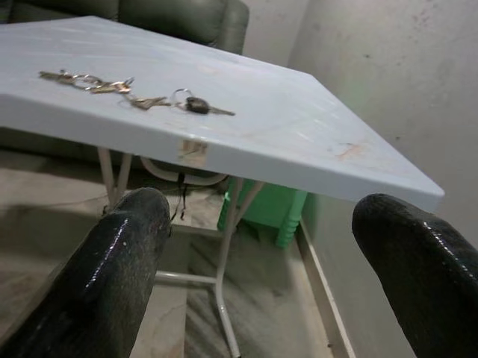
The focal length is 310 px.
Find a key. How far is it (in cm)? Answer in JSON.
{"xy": [195, 104], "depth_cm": 42.9}
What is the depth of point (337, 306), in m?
1.028
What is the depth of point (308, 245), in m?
1.285
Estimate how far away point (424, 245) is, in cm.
7.1
